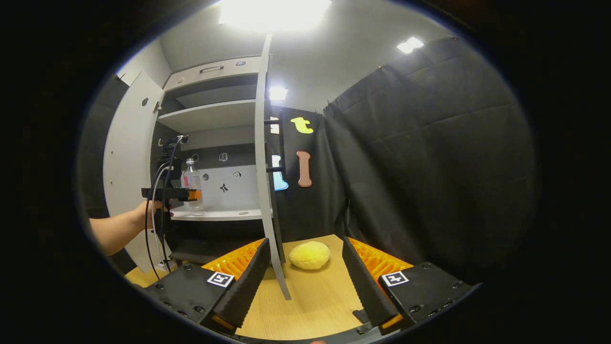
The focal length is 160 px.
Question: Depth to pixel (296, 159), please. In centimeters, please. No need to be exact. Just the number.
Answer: 113

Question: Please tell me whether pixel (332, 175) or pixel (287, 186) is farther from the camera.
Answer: pixel (332, 175)

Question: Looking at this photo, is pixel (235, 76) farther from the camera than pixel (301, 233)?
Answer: no

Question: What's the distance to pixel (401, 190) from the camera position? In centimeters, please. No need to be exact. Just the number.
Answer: 81

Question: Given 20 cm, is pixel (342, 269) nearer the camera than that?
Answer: no

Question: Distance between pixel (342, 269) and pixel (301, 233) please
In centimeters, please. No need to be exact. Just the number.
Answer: 56

